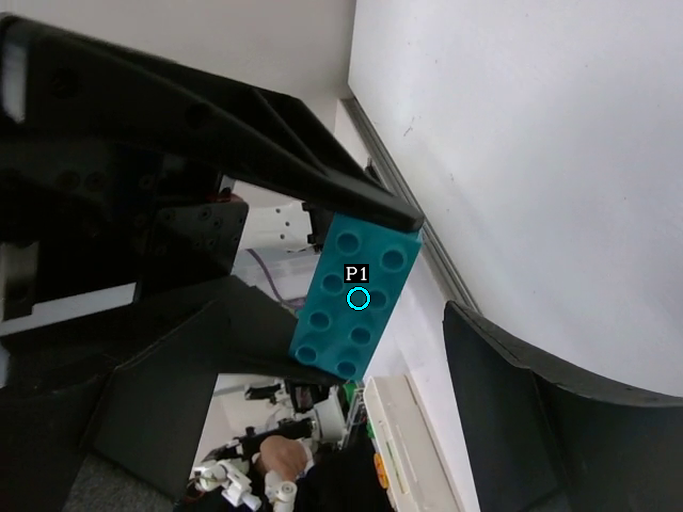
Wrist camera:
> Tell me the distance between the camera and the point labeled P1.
About 15.2 cm
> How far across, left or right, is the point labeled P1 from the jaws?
0.8 cm right
